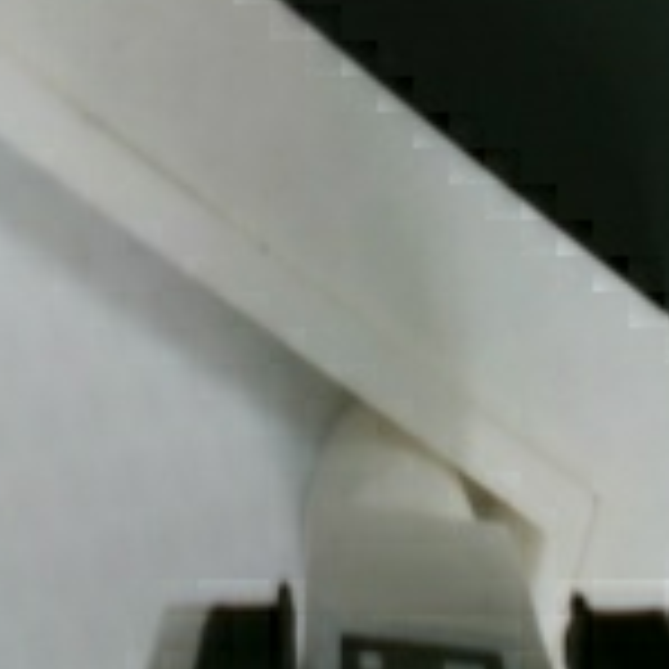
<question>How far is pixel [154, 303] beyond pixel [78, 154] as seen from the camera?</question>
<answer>Around 1.2 inches</answer>
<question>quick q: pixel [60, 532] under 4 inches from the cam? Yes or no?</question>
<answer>No</answer>
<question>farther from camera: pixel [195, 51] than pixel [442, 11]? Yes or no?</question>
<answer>No</answer>
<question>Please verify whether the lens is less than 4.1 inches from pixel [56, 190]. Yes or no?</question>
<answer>No</answer>
